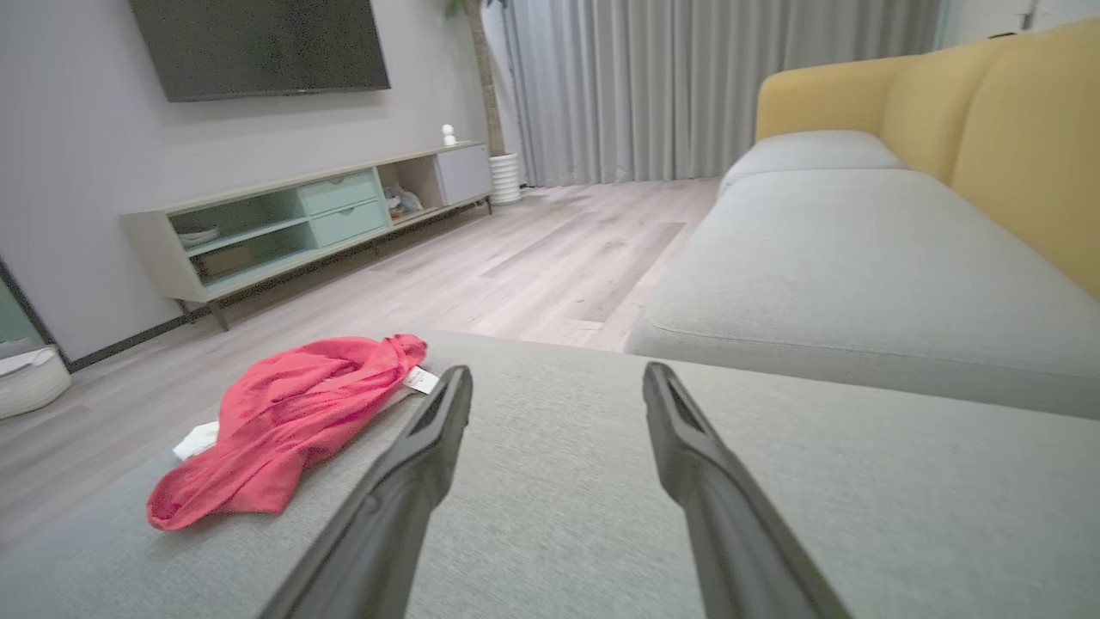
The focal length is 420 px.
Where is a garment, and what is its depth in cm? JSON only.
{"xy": [284, 421], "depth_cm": 34.5}
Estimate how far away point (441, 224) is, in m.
3.055
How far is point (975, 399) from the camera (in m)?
0.417
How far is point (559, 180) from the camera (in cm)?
392.2
